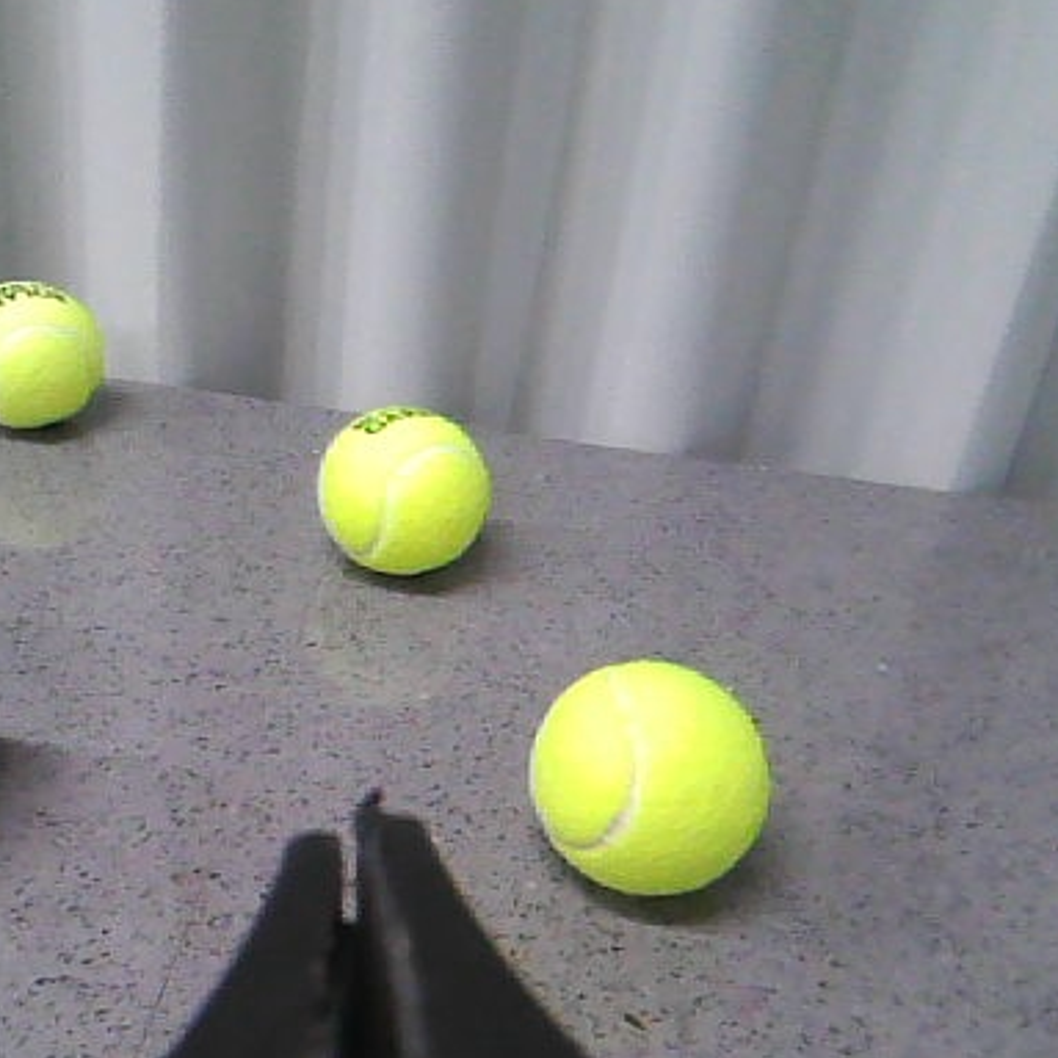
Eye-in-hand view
Which way should the Wilson tennis ball at <26, 349> be pushed to move it toward the nearest side edge of the photo, right or left? -> Left
Is it false that the yellow ball at <653, 780> is closer to the camera than the Wilson tennis ball at <26, 349>? -> No
If objects are stored in an array ordered by image column, with index 0 at the left, which gets the last index: the Wilson tennis ball at <26, 349> or the yellow ball at <653, 780>? -> The yellow ball
In standard image coordinates, where y grows downward, which of the yellow ball at <653, 780> or the Wilson tennis ball at <26, 349> has the smaller y value? -> The Wilson tennis ball
